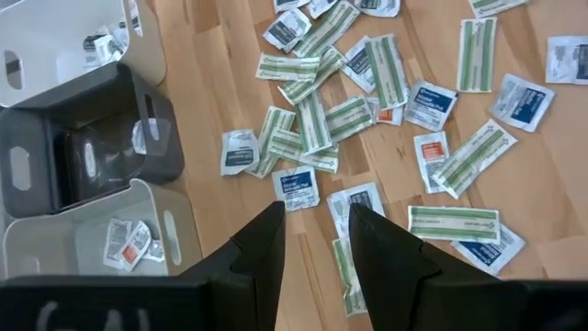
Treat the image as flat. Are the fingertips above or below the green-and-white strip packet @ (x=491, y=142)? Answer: Below.
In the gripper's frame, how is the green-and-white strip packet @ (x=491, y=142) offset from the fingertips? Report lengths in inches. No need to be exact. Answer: Right by 8 in / down by 1 in / forward by 8 in.
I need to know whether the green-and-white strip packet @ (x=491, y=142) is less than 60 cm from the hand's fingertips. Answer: Yes.
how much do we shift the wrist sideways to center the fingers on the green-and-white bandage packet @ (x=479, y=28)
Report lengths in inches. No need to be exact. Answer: Right by 8 in.
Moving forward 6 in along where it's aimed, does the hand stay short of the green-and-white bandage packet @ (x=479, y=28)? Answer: Yes.
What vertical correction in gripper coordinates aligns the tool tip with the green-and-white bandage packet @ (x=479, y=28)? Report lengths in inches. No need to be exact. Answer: Up by 4 in.
